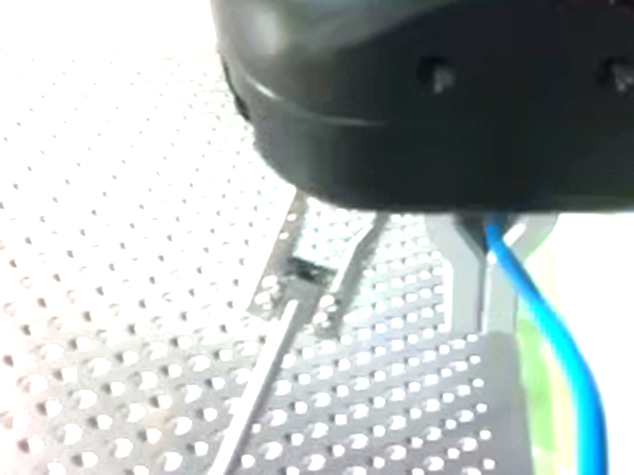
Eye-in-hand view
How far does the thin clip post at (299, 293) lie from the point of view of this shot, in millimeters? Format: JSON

{"value_mm": 258}

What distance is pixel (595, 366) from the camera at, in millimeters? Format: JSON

{"value_mm": 511}

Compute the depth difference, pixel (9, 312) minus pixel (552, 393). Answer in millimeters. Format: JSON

{"value_mm": -85}

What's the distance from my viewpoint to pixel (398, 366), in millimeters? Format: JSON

{"value_mm": 437}

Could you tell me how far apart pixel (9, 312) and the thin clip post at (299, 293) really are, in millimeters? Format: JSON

{"value_mm": 178}

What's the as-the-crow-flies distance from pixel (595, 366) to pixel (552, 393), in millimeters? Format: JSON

{"value_mm": 62}

